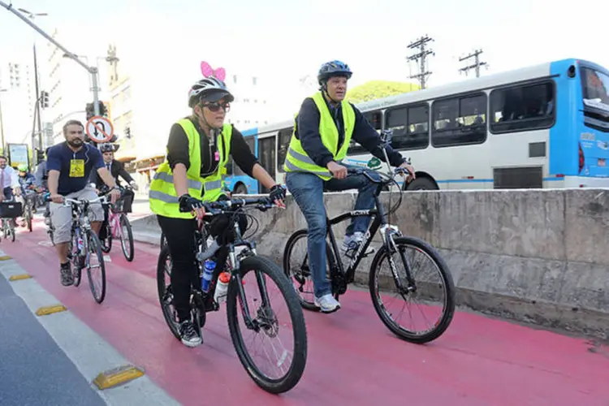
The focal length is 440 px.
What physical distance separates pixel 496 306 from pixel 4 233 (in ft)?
35.4

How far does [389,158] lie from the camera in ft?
11.4

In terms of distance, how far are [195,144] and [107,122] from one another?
8.88m

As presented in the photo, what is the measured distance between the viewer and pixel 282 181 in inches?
602

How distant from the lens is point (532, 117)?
28.2ft

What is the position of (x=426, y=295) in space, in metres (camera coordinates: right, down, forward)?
(0.94, 0.71, 3.34)

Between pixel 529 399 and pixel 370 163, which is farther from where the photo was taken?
pixel 370 163

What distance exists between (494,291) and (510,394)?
1.23 m

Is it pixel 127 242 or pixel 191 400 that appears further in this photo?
pixel 127 242

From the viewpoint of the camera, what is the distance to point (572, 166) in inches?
323

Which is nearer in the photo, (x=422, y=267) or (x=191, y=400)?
(x=191, y=400)

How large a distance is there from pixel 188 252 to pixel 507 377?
209cm

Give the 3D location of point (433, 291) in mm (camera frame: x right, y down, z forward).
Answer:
(928, 635, 3146)

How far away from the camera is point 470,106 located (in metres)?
9.60

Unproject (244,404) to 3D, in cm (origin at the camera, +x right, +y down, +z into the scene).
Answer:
(-32, 108, 234)

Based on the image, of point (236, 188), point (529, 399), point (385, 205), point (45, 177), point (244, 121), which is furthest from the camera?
point (244, 121)

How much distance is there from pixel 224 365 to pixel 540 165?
793 centimetres

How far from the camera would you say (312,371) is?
8.88 ft

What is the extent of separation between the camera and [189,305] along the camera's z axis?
3.02 m

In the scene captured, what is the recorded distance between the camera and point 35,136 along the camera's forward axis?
3372 cm

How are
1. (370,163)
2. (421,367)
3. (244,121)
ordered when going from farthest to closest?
(244,121), (370,163), (421,367)

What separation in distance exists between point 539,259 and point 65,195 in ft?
16.2

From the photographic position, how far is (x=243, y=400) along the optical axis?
238 cm
